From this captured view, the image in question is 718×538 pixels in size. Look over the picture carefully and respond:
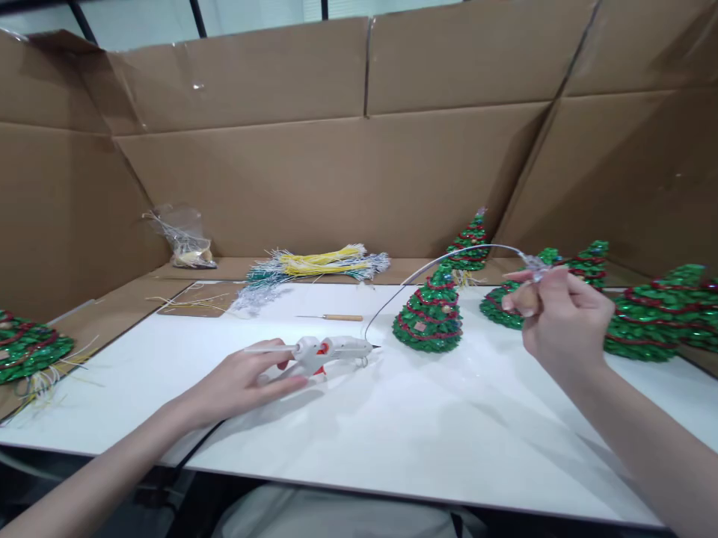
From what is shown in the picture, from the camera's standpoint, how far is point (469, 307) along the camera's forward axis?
0.49m

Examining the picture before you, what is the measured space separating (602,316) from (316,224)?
540 millimetres

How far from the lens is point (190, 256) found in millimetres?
591

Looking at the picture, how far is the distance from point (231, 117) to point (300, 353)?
807 mm

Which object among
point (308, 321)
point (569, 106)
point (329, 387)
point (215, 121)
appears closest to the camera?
point (329, 387)

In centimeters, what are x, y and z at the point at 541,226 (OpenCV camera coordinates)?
(43.5, -14.0, 65.7)

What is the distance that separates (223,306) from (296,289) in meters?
0.16

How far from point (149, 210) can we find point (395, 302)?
746mm

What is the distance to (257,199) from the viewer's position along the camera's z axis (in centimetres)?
57.3

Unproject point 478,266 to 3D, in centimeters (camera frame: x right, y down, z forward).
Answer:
(28.8, -0.9, 63.9)

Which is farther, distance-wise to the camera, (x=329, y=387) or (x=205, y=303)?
(x=205, y=303)

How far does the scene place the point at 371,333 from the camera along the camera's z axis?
0.40 metres

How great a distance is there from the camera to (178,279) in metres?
0.56

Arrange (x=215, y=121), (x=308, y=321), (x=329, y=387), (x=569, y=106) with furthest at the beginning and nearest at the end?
1. (x=215, y=121)
2. (x=569, y=106)
3. (x=308, y=321)
4. (x=329, y=387)

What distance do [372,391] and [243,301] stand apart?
33.4 centimetres

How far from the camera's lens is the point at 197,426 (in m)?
0.20

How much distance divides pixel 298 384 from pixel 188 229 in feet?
2.19

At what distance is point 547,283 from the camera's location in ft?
0.81

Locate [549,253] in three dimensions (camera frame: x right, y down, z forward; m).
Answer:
(0.270, -0.030, 0.392)

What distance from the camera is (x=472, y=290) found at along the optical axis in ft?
1.78

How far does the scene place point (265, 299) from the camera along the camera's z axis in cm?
48.2

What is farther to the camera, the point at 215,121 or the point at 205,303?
the point at 215,121

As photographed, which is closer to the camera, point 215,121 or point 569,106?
point 569,106
